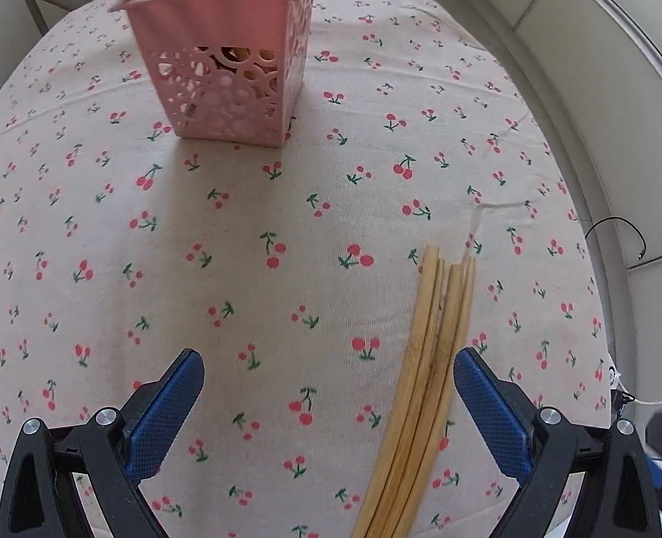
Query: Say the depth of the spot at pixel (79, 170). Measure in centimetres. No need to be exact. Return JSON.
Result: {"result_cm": 14}
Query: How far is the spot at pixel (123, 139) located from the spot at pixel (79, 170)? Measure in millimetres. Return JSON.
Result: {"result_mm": 37}
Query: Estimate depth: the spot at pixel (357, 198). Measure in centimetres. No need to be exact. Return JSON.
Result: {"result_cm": 17}
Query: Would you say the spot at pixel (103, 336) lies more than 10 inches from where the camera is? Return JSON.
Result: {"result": false}
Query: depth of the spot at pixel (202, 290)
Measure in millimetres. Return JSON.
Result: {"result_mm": 142}
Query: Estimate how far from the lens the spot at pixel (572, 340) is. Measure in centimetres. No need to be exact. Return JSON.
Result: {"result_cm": 17}
